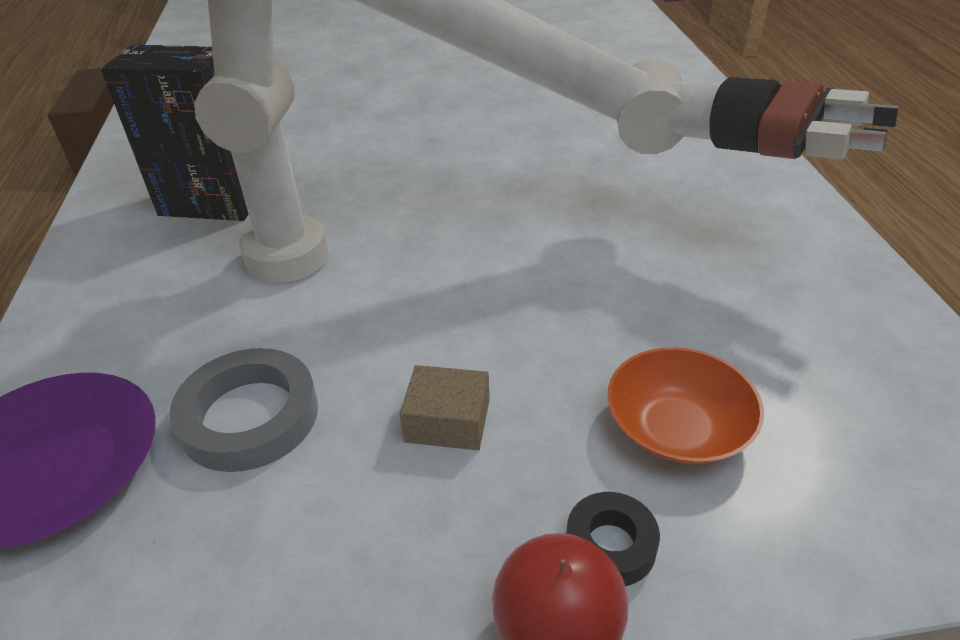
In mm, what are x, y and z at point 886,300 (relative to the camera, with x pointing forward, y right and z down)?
(695, 386, -19)

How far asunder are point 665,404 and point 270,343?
358 mm

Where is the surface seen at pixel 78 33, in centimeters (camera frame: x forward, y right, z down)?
(321.0, -176.1, -125.6)

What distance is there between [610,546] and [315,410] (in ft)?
0.851

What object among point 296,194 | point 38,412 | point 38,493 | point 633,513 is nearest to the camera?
point 633,513

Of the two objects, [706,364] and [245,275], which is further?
[245,275]

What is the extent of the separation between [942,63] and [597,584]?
2999mm

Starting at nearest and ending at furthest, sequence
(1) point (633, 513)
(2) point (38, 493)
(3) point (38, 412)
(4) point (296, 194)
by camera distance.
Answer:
1. (1) point (633, 513)
2. (2) point (38, 493)
3. (3) point (38, 412)
4. (4) point (296, 194)

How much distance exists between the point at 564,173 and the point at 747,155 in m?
0.231

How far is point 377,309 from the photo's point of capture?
71.0 centimetres

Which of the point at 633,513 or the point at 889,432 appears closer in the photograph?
the point at 633,513

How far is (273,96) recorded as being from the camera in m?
0.639

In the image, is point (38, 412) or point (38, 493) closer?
point (38, 493)

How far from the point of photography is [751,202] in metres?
0.828

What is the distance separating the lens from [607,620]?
1.341 ft

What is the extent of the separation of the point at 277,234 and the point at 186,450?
241mm

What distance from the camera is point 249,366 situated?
0.627 m

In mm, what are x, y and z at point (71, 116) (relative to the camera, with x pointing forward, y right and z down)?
(2036, -1136, -566)

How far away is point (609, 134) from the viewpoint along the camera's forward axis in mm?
959

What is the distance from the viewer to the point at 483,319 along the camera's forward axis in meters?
0.694

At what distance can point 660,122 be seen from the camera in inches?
27.01

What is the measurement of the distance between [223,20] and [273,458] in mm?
350

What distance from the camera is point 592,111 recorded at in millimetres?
1010
